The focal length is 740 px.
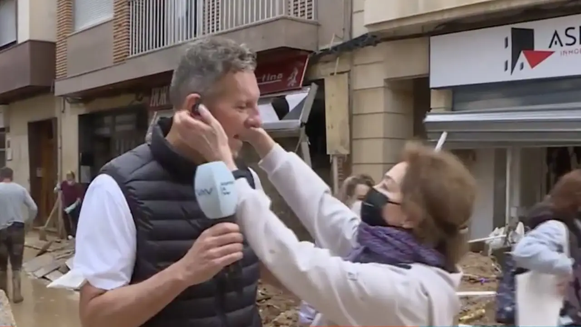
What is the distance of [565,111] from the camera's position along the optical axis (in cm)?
678

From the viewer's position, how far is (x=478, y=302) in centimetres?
591

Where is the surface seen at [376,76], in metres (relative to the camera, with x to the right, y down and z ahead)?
(1.04, -1.05, 8.99)

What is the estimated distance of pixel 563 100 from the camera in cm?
723

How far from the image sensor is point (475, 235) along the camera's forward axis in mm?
8344

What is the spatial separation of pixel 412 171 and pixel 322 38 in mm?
7638

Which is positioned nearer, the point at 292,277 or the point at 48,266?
the point at 292,277

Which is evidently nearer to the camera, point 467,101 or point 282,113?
point 467,101

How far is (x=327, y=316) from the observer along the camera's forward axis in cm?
202

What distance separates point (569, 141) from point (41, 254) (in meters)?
10.5

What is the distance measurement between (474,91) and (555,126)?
1.43m

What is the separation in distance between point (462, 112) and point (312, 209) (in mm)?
4982

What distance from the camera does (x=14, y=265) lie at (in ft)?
31.9

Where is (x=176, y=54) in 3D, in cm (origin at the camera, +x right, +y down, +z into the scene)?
(-170, -163, 1105)

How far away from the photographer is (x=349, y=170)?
9336 millimetres

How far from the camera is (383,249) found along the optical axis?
2.05m

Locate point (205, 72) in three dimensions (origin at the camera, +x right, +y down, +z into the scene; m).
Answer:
(-0.26, -0.28, 2.25)

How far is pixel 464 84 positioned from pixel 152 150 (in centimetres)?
615

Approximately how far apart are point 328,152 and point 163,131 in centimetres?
699

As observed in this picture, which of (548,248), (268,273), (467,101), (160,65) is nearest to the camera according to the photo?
(268,273)

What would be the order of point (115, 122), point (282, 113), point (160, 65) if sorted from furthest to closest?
1. point (115, 122)
2. point (160, 65)
3. point (282, 113)

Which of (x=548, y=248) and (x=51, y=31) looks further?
(x=51, y=31)

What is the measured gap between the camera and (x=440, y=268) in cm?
206
